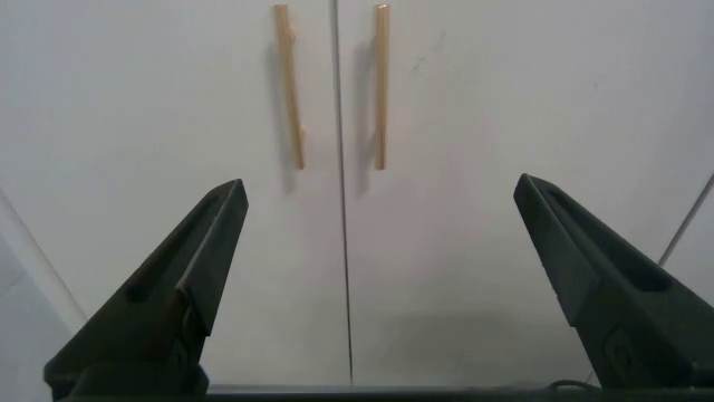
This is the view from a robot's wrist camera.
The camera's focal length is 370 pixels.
### From this vantage point, how far off is the spot at <285, 66> in metres?
0.308 metres

### How far is the spot at <316, 139> from me, looking through this camera in metres?
0.366 metres

### Depth to the spot at <551, 75>, please. In metres, please.
0.329 metres

### Quick one: the spot at <659, 202> or the spot at <304, 22>, which is farther out from the camera?
The spot at <659, 202>

### Give the depth of the spot at <573, 73> relative to the camera. In metres, please.
0.328 metres

### Would you say the spot at <581, 95> sits under 0.5 metres away from the camera? Reply YES or NO.
YES

